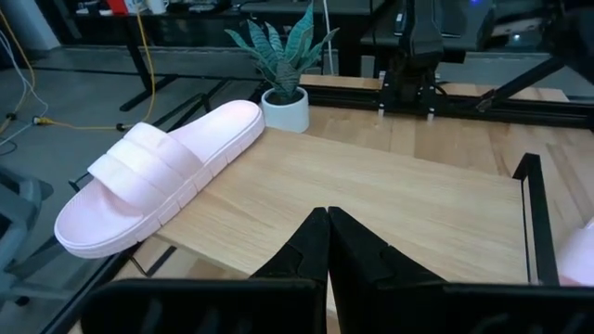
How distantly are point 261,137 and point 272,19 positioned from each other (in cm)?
79.2

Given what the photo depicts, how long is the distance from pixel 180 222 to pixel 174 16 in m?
2.285

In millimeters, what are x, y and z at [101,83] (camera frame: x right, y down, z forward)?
(-2298, -995, 3452)

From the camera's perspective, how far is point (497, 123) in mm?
643

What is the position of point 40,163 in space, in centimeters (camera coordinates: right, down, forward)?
(-198.6, -4.6, 227.5)

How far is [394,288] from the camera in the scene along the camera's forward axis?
0.179 ft

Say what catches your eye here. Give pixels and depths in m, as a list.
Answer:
- shelf [371, 190]: 0.311 m

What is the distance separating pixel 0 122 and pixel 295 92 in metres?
3.630

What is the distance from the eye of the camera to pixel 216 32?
3.707m

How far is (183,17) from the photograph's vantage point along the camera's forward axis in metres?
2.092

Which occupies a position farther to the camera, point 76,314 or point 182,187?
point 76,314

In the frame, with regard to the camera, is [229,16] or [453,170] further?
[229,16]

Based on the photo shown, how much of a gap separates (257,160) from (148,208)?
13.3cm

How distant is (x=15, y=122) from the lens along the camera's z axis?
9.351 ft

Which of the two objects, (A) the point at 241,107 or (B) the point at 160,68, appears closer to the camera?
(A) the point at 241,107

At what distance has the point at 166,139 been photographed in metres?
0.292

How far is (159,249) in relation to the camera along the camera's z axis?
0.452 meters

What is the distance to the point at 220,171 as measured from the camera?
34.7 cm
